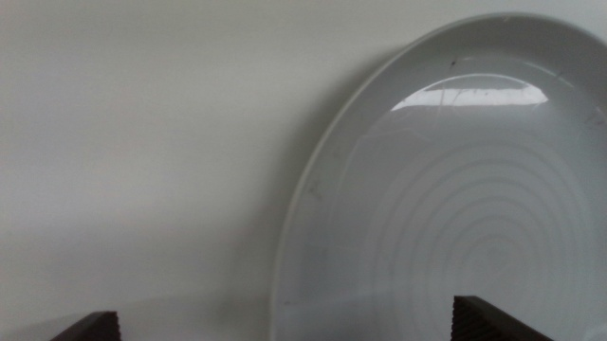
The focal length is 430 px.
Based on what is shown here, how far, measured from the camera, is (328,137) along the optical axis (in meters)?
0.137

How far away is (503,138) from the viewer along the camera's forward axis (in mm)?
154

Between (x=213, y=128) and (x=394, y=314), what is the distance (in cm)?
8.8

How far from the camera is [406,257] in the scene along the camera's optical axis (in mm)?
148

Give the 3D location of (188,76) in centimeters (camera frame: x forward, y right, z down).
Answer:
(12.5, -3.5, -2.8)

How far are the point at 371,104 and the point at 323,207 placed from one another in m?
0.037

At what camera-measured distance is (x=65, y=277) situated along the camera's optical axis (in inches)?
4.77

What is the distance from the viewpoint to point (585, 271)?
17.0 cm

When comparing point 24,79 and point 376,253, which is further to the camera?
point 376,253

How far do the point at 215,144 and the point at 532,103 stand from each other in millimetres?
113

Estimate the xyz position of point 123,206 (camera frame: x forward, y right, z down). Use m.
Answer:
(0.123, -0.053, 0.010)

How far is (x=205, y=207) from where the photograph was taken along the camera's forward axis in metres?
0.129

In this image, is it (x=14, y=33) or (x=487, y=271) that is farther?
(x=487, y=271)

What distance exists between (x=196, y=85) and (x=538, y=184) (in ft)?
0.413

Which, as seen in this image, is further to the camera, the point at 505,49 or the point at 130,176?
the point at 505,49

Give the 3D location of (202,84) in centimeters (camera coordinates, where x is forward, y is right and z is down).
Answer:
(12.6, -3.1, -2.6)

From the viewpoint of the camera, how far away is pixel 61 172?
0.388 feet

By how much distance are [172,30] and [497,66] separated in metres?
0.108

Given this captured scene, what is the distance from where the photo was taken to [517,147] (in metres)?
0.156

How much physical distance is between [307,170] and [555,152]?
0.095m

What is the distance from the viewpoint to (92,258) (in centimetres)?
12.2
